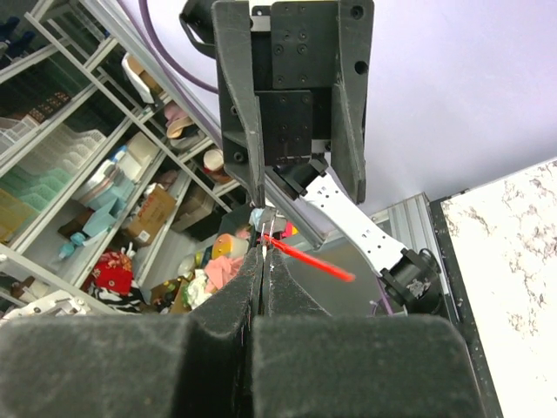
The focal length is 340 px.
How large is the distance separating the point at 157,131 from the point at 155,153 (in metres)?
0.168

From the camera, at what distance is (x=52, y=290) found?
1.809 meters

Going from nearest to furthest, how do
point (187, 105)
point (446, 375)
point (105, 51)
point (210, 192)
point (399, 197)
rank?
1. point (446, 375)
2. point (187, 105)
3. point (399, 197)
4. point (105, 51)
5. point (210, 192)

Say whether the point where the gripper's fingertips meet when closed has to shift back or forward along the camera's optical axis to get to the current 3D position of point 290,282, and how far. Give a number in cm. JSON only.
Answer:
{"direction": "back", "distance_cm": 4.5}

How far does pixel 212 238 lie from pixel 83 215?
1032 mm

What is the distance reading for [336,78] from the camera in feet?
0.715

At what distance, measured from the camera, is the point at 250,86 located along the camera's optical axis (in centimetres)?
18.5

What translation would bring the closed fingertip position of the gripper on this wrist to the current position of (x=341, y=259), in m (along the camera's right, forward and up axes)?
(0.157, 0.703, -0.100)

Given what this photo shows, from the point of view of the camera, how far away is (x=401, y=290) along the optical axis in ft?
1.776

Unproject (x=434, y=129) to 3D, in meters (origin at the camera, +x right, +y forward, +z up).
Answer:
(0.318, 0.703, 0.169)

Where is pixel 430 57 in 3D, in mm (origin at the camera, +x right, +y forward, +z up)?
(268, 607, 274)

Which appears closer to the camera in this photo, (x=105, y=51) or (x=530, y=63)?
(x=530, y=63)

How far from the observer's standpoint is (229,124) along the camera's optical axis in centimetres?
21.8

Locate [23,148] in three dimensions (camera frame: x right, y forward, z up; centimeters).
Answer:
(-138.6, 182.1, 33.7)

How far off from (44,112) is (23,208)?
2.263 feet

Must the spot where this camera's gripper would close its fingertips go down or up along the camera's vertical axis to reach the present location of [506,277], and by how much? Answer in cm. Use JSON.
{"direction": "down", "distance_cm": 9.4}

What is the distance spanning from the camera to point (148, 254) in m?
2.145

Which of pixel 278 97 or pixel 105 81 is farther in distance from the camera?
pixel 105 81

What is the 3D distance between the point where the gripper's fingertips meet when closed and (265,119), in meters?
0.111

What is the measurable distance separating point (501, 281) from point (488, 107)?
1.088 ft

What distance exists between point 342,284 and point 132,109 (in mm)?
2185

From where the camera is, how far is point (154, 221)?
2306 millimetres

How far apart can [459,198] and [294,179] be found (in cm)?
40.8

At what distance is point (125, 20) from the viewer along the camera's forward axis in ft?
2.028

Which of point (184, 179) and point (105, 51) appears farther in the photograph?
point (184, 179)

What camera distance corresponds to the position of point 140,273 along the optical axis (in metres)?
2.027

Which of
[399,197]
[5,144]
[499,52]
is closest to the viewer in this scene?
[499,52]
